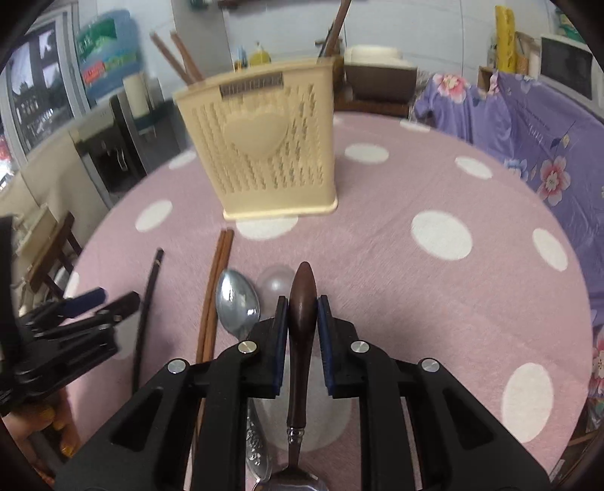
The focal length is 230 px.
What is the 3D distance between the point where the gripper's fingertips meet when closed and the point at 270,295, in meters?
0.05

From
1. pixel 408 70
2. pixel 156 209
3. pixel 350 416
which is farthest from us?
pixel 408 70

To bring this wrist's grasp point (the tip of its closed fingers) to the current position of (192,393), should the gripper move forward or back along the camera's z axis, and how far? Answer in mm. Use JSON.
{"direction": "back", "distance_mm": 72}

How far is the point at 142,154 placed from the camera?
702 millimetres

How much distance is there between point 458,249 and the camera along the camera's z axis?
19.1 centimetres

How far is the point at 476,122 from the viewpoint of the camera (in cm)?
49.3

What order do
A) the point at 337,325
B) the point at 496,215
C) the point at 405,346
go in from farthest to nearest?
the point at 496,215 → the point at 405,346 → the point at 337,325

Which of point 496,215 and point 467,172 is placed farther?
point 467,172

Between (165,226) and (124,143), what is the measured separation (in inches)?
26.74

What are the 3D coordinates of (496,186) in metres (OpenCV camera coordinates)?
(0.295, -0.087, 0.254)

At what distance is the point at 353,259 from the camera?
0.662 ft

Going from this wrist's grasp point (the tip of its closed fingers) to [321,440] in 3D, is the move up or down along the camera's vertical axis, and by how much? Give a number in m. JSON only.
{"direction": "down", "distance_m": 0.085}

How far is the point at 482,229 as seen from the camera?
20.4 cm

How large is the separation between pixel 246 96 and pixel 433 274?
21.7cm

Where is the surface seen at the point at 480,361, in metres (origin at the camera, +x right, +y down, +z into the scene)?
(0.132, 0.087, 0.118)

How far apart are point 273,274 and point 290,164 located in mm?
103

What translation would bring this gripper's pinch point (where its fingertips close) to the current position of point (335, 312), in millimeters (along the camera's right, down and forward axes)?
(24, 15, 40)

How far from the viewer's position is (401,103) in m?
0.58

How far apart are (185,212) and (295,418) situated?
28.5 centimetres

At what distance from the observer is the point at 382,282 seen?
0.18 meters

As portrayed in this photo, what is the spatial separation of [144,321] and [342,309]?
18.3 centimetres

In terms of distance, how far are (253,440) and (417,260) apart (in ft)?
0.63

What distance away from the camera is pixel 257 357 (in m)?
0.07

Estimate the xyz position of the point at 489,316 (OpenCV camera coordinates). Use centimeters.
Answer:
(15.6, 6.0, 13.9)

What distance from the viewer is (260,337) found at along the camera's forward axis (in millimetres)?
85

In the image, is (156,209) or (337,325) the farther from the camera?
(156,209)

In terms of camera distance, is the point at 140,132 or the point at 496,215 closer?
the point at 496,215
